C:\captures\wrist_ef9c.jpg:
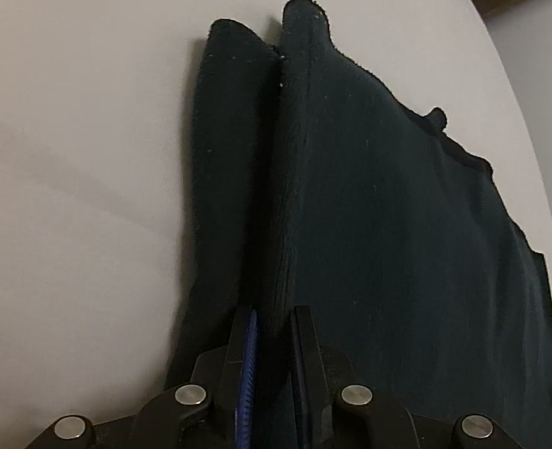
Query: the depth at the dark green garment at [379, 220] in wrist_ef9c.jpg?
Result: The depth is 16.4 cm.
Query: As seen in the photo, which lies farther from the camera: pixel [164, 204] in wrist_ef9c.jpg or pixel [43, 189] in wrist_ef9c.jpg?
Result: Pixel [164, 204] in wrist_ef9c.jpg.
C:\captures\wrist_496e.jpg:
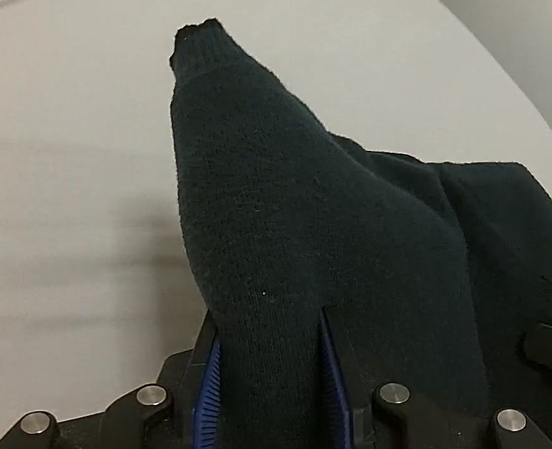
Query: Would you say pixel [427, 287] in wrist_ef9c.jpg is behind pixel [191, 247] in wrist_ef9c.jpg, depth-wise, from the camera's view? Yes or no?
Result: yes
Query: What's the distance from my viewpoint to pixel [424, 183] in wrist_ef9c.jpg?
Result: Pixel [424, 183] in wrist_ef9c.jpg sits about 20.1 cm away.
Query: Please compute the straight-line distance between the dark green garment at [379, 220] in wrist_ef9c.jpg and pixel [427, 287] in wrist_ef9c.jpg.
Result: It's about 4.7 cm.
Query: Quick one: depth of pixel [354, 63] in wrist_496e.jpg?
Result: Its depth is about 48.8 cm.
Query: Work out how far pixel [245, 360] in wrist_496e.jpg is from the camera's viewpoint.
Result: That's 11.6 cm.
